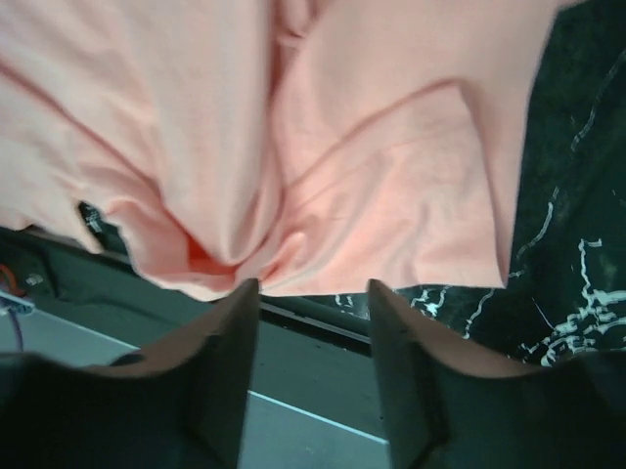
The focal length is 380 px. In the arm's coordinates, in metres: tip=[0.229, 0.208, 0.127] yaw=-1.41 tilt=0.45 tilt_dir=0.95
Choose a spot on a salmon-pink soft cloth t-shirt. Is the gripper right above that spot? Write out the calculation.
Salmon-pink soft cloth t-shirt: at (314, 147)
Spot straight below the gripper: (371, 179)
Offset right in the picture: about -0.035 m
Offset up in the picture: about 0.019 m
Picture right, in the arm's axes = (cos(yaw), sin(yaw)) = (cos(-1.41), sin(-1.41)) = (0.160, -0.987)
Picture up, in the arm's axes = (-sin(yaw), cos(yaw)) = (0.987, 0.160)
Move = offset right * picture right + offset up * picture up = -0.035 * (0.160, -0.987) + 0.019 * (0.987, 0.160) = (0.013, 0.038) m
Goal = tip + move = (0.229, 0.208) + (0.013, 0.038) = (0.242, 0.246) m
Distance to move = sqrt(0.013^2 + 0.038^2) = 0.040 m
Lined up (within 0.02 m)? 0.040 >= 0.02, so no
